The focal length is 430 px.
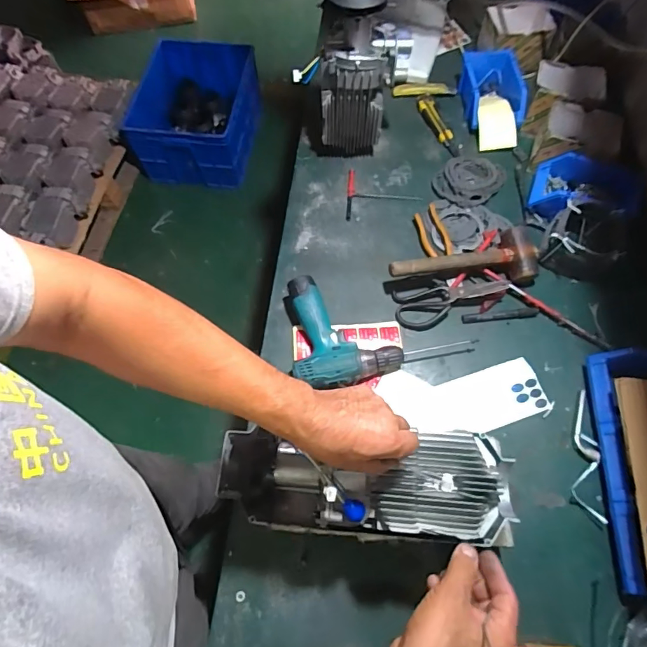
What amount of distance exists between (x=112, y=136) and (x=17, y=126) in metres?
0.352

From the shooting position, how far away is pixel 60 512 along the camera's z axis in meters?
0.249

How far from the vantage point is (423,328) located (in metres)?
0.784

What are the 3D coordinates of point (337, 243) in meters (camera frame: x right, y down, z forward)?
(0.027, -0.161, 0.869)

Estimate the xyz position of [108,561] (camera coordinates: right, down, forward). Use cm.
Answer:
(-14.7, 16.4, 29.7)

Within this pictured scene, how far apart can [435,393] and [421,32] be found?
35.29 inches

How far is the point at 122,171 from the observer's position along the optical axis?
1825 mm

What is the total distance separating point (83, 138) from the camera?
1649 millimetres

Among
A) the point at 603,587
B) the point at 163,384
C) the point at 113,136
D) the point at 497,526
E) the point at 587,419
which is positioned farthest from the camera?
the point at 113,136

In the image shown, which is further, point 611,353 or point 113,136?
point 113,136

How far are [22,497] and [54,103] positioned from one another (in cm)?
205.0

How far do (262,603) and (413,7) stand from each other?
4.516ft

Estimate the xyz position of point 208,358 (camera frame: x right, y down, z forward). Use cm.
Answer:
(-10.3, 3.2, 38.6)

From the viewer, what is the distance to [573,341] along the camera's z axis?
768 millimetres

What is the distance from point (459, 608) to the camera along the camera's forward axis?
0.365m

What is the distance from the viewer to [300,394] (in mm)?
432

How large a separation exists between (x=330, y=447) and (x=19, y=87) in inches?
87.04

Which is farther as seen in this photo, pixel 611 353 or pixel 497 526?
pixel 611 353

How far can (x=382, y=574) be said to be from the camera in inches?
24.37

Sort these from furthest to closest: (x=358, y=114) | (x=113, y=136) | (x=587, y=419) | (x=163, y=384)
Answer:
1. (x=113, y=136)
2. (x=358, y=114)
3. (x=587, y=419)
4. (x=163, y=384)

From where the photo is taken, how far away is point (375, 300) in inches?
32.06

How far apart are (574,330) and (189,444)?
1.212 metres

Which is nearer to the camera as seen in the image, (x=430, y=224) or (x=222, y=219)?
(x=430, y=224)
